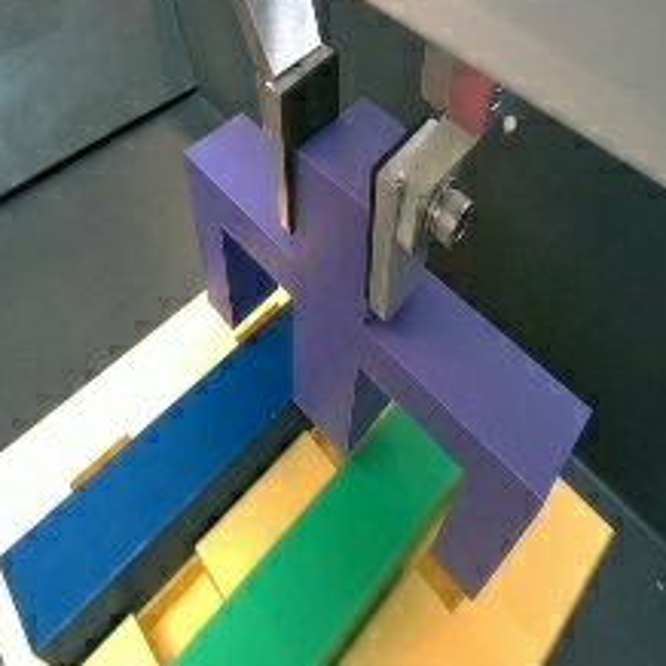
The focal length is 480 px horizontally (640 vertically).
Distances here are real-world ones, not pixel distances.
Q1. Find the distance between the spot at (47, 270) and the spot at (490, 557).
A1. Roughly 36.5 cm.

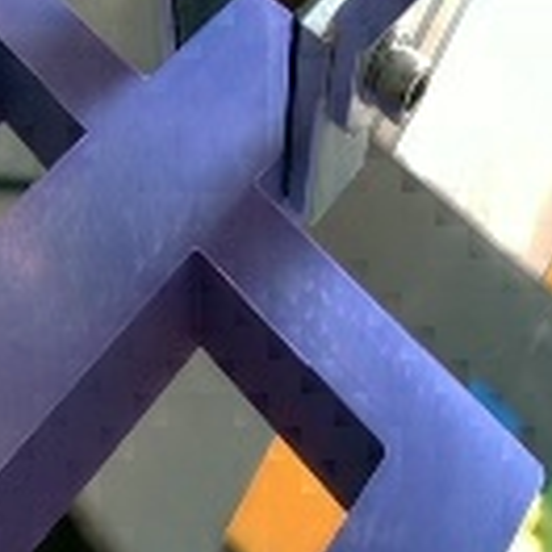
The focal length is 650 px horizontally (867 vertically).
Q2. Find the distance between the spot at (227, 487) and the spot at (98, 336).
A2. Roughly 20.7 cm.

